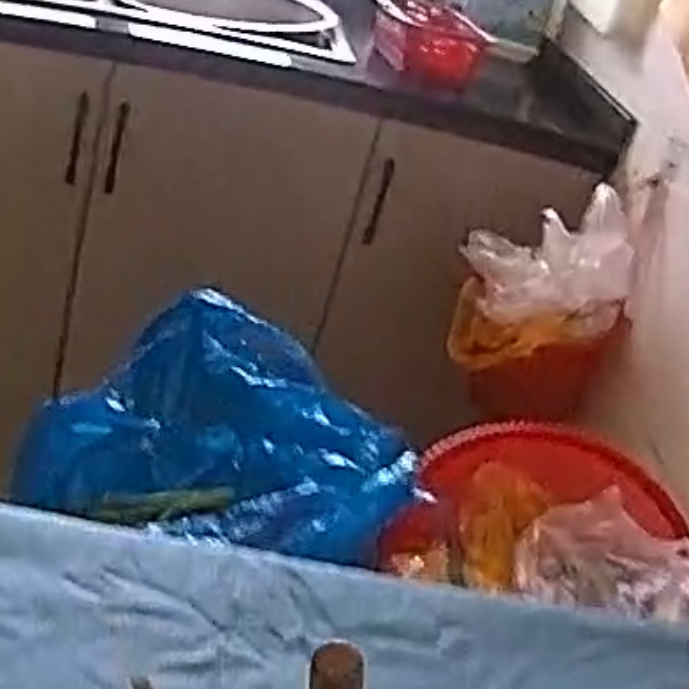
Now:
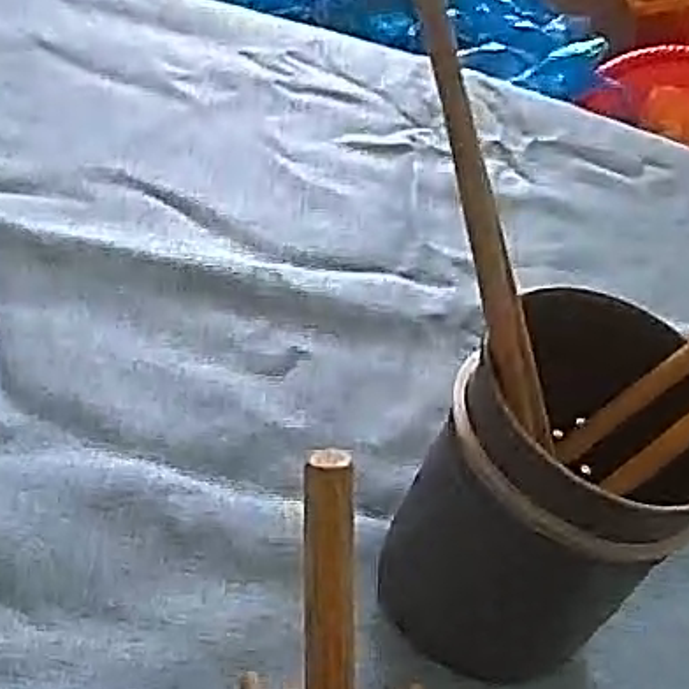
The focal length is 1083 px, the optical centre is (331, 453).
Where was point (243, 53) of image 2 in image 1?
[62, 573]
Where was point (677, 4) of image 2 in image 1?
[501, 358]
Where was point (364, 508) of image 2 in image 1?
out of view
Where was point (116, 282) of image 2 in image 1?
out of view
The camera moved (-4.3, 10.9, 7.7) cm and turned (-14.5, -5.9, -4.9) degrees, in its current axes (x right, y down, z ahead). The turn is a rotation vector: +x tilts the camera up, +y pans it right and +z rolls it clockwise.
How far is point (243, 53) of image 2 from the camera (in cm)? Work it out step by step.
Match in image 1: (62, 573)
Lens distortion: too large to triangulate
Estimated depth ≈ 52.6 cm
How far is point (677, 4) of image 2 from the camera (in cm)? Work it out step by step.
Match in image 1: (501, 358)
Lens distortion: too large to triangulate
Estimated depth ≈ 114.6 cm
